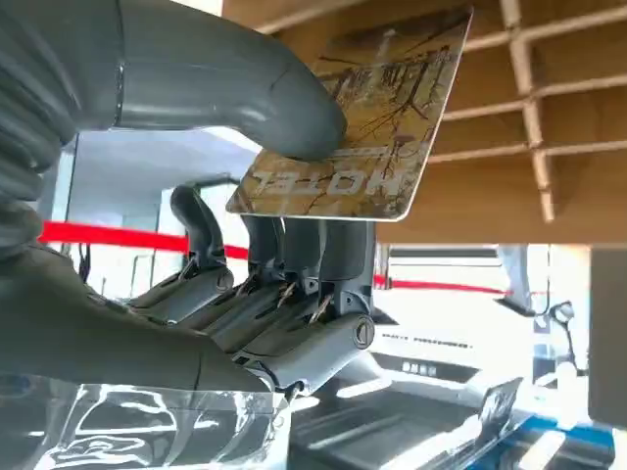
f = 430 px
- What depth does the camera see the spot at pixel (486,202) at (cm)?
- Somewhere near 21.4 centimeters.
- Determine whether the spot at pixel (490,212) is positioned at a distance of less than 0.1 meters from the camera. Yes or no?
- no
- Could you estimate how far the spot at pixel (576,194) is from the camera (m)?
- The camera is 0.189 meters from the spot at pixel (576,194).
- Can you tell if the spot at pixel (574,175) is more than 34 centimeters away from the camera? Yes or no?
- no
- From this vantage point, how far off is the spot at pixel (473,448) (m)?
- It's 4.514 meters away.
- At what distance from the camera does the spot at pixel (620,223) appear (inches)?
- Its depth is about 6.9 inches.
